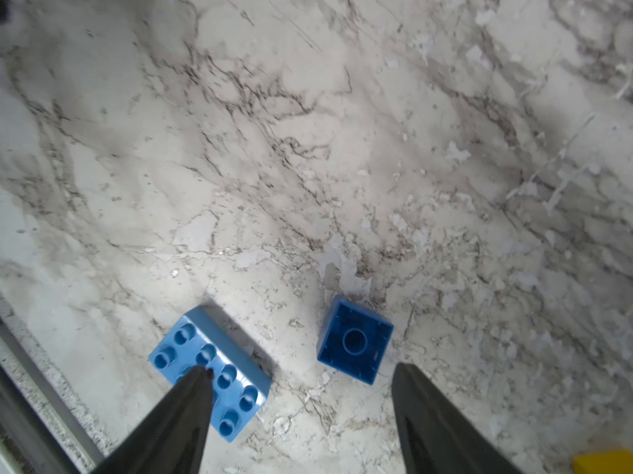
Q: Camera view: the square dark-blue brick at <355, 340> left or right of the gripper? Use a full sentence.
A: The square dark-blue brick at <355, 340> lies to the gripper's right.
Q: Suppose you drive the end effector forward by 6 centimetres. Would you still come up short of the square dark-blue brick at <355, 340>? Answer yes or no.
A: No.
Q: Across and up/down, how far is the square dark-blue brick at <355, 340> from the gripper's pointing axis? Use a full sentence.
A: In the end effector's frame, pointing the fingers straight at the square dark-blue brick at <355, 340> calls for a shift of 3.2 centimetres right and 3.0 centimetres down.
